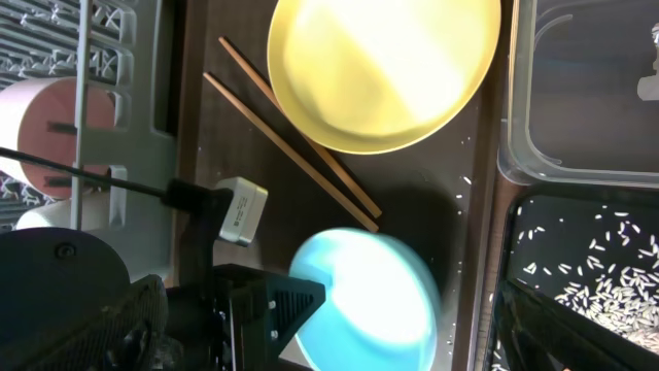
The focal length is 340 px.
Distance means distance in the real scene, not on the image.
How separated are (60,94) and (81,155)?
2.45 inches

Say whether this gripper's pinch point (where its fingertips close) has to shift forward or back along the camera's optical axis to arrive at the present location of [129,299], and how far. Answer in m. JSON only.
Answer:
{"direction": "back", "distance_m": 0.017}

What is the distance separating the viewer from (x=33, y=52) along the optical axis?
17.48 inches

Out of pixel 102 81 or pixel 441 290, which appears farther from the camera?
pixel 102 81

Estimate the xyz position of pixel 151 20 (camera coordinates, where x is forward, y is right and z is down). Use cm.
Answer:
(33.2, -17.5, -16.4)

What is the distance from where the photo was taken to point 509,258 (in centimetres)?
24.0

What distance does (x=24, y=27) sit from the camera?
1.394 feet

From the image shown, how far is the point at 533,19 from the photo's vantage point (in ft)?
0.748

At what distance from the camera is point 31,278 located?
0.123m

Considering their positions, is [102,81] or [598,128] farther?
[102,81]

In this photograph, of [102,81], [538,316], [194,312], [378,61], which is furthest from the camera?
[102,81]

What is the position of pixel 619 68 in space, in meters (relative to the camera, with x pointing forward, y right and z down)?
(0.211, 0.187, -0.073)

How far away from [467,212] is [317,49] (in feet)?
0.618

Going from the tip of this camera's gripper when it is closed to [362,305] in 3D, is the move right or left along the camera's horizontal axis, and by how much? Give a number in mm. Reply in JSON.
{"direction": "right", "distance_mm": 30}

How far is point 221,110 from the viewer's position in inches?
13.50

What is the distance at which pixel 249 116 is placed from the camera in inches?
12.91

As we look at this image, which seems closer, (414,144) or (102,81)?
(414,144)

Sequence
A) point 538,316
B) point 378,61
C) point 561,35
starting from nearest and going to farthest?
point 538,316 → point 561,35 → point 378,61

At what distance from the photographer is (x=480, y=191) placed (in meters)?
0.247

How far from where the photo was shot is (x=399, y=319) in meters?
0.256

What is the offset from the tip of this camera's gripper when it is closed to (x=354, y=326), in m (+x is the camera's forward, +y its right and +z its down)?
(0.175, 0.023, 0.080)

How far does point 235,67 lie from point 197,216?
0.184 metres

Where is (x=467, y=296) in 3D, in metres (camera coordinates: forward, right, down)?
(0.250, 0.106, 0.084)

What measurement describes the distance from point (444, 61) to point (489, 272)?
0.162 metres

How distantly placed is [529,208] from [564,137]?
5.3 centimetres

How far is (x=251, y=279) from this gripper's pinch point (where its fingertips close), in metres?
0.127

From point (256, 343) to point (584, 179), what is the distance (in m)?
0.236
